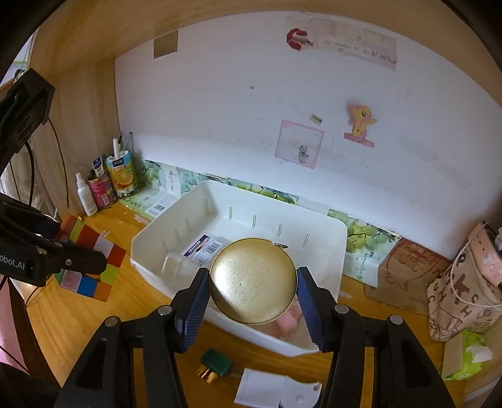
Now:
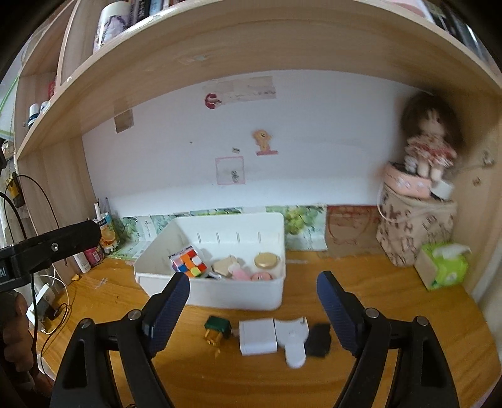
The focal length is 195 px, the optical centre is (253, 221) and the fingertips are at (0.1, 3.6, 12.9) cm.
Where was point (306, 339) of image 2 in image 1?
[312, 407]
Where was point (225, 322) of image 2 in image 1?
[227, 364]
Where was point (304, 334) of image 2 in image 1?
[311, 402]
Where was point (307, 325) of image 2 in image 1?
[319, 392]
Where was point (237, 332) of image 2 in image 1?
[238, 378]
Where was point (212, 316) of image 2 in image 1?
[213, 350]
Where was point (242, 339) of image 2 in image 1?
[241, 390]
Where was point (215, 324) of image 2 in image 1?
[213, 363]
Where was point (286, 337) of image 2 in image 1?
[291, 402]
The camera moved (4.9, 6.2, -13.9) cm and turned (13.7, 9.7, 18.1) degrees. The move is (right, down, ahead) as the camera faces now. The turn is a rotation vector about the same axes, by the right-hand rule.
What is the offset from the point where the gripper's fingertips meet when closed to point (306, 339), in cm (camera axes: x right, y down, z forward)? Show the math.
Same point in image 1: (312, 407)
Lens distortion: too large to triangulate
Depth by eye ≈ 25.1 cm
Right of the camera ≈ 8.1 cm
Down from the camera ≈ 18.2 cm
From the fingertips = (right, down, depth) - fingertips = (8.1, 18.2, 25.1) - (0.1, 3.6, 12.9) = (8.0, 14.6, 12.2) cm
Between the fingers? no
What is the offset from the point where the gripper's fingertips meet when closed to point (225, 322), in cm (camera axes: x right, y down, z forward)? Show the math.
Same point in image 1: (227, 364)
Lens distortion: too large to triangulate
Depth by eye ≈ 28.0 cm
Right of the camera ≈ -4.5 cm
Down from the camera ≈ 16.1 cm
From the fingertips = (right, down, depth) - fingertips = (-4.5, 16.1, 28.0) - (0.1, 3.6, 12.9) = (-4.6, 12.5, 15.1) cm
Between the fingers? no
